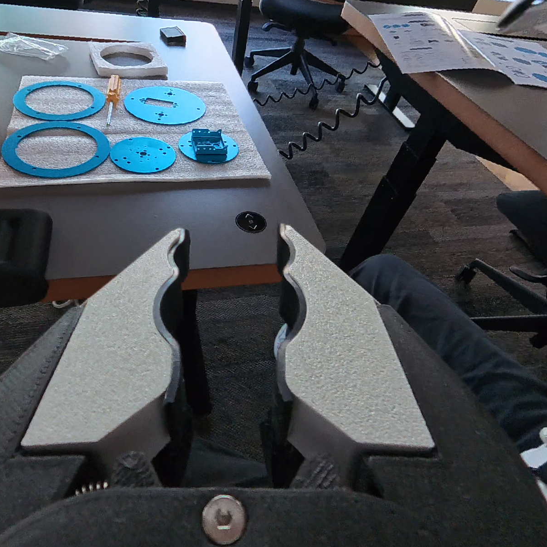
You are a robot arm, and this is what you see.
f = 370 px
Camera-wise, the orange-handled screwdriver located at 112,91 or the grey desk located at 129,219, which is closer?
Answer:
The grey desk
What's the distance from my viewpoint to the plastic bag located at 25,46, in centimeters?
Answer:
55.3 centimeters
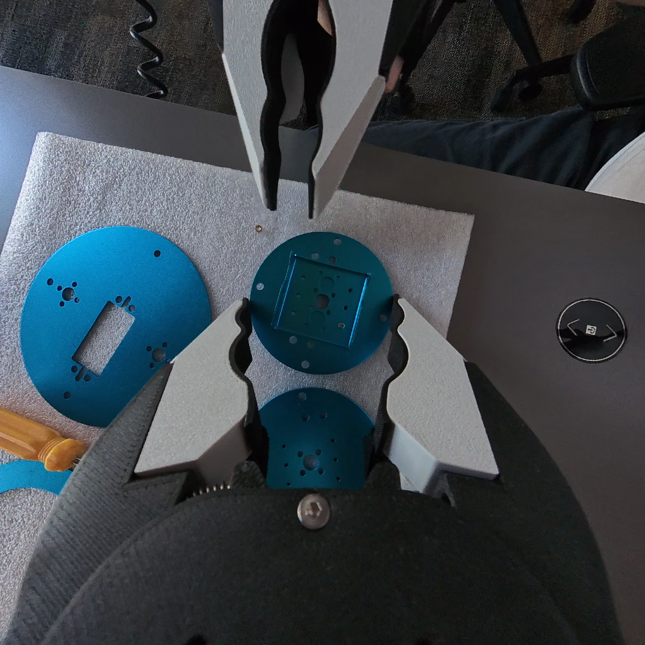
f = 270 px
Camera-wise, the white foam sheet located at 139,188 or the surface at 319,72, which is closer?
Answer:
The white foam sheet located at 139,188
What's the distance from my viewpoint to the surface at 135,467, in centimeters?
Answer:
6.1 centimeters
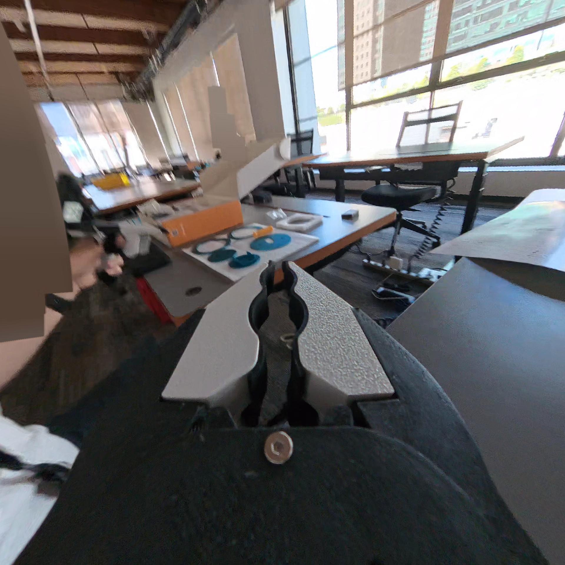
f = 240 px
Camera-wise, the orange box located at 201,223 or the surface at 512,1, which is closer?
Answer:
The orange box located at 201,223
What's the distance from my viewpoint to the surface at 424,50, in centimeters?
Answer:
275.5 centimeters
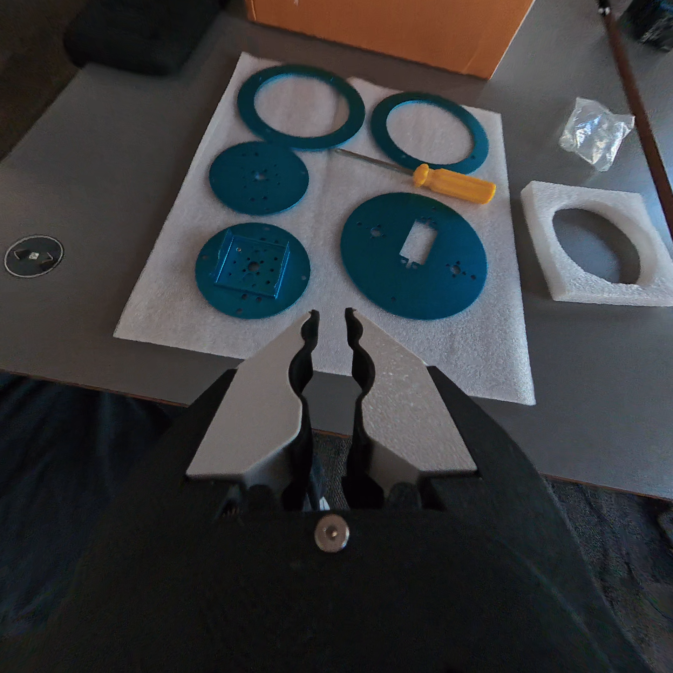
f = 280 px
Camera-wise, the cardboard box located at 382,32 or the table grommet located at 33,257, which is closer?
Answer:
The table grommet
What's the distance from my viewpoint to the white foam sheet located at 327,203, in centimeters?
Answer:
23.5 centimeters
